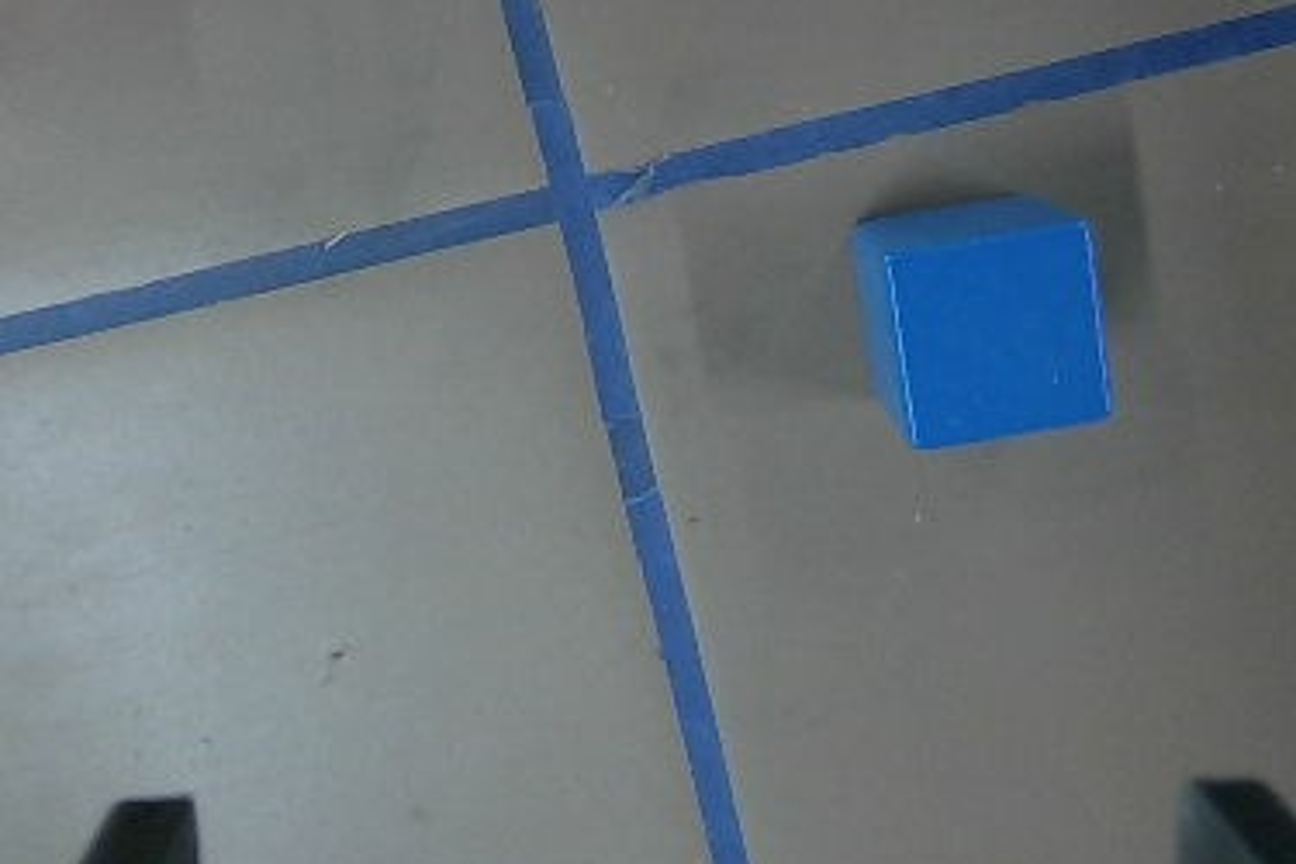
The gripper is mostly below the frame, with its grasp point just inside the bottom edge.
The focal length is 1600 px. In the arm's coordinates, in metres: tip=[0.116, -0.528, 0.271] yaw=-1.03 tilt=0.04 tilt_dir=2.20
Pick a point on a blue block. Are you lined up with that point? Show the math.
Blue block: at (979, 295)
Spot straight below the gripper: (645, 362)
Offset right in the picture ≈ 0.078 m
Offset up in the picture ≈ 0.024 m
Picture right, in the arm's axes = (cos(yaw), sin(yaw)) = (cos(-1.03), sin(-1.03)) = (0.515, -0.857)
Picture up, in the arm's axes = (-sin(yaw), cos(yaw)) = (0.857, 0.515)
Move = offset right × picture right + offset up × picture up = 0.078 × (0.515, -0.857) + 0.024 × (0.857, 0.515) = (0.061, -0.054) m
Target = tip + move = (0.116, -0.528) + (0.061, -0.054) = (0.177, -0.582) m
Length of the move = √(0.061² + (-0.054)²) = 0.081 m
Lined up (within 0.02 m)? 0.081 ≥ 0.02, so no
